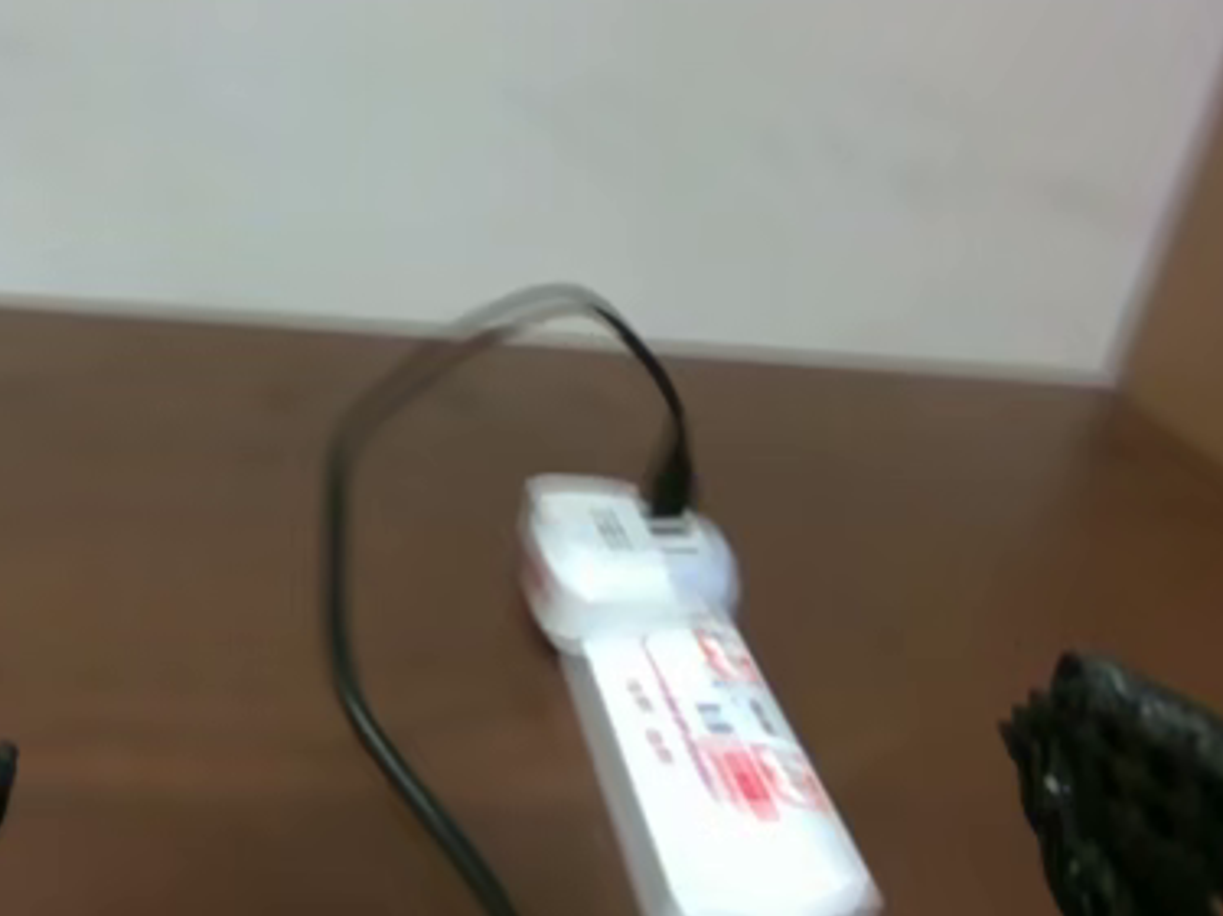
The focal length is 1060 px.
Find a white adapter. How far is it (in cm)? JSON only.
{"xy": [754, 885], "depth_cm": 28.2}
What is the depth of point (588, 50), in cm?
57.8
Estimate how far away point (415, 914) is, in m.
0.285
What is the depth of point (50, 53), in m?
0.540
